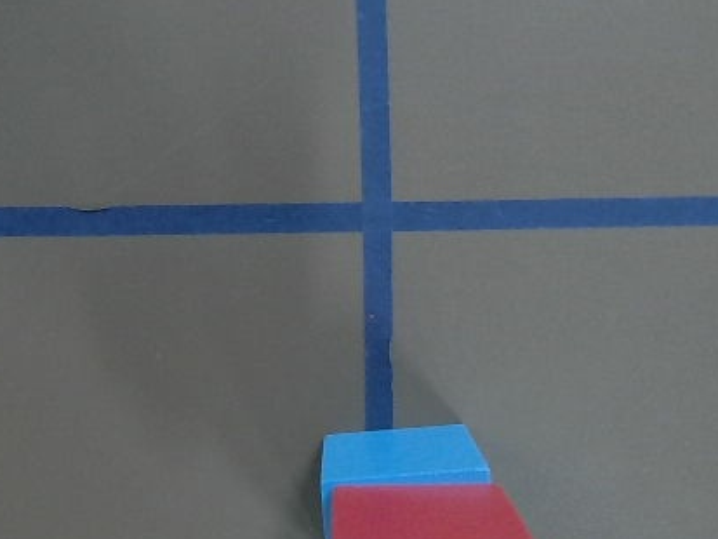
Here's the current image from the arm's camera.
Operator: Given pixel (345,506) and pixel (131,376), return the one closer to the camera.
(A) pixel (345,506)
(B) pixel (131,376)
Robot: (A) pixel (345,506)
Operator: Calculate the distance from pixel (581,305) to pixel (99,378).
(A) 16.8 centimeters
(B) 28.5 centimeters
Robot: (A) 16.8 centimeters
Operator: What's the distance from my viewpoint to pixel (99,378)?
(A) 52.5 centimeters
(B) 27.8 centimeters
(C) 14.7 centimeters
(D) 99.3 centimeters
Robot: (B) 27.8 centimeters
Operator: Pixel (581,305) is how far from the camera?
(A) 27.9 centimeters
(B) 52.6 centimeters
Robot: (A) 27.9 centimeters
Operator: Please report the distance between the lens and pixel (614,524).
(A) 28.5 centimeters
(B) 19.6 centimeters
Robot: (A) 28.5 centimeters
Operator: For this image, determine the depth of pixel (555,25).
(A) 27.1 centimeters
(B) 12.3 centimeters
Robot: (A) 27.1 centimeters
